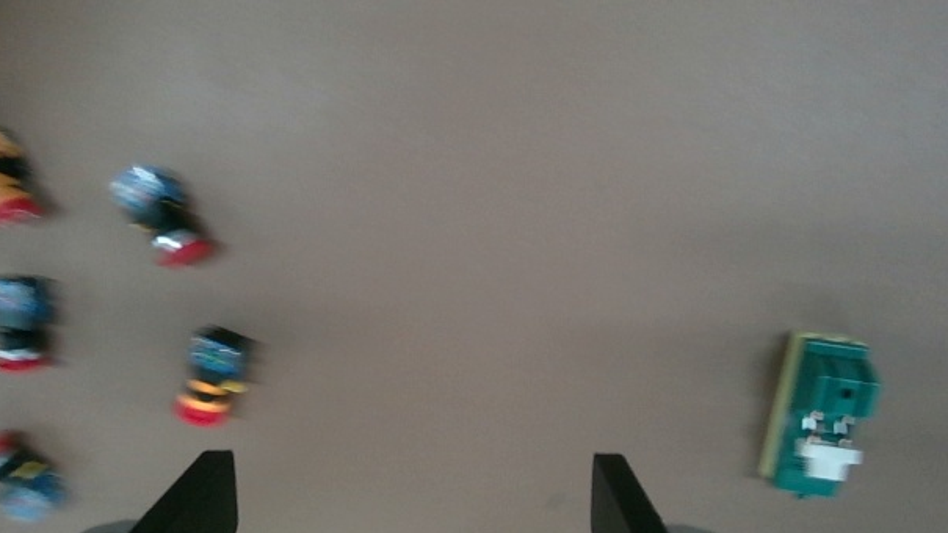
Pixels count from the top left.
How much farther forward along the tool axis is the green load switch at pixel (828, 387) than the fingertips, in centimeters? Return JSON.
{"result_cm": 25.6}
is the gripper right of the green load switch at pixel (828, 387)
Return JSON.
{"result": false}
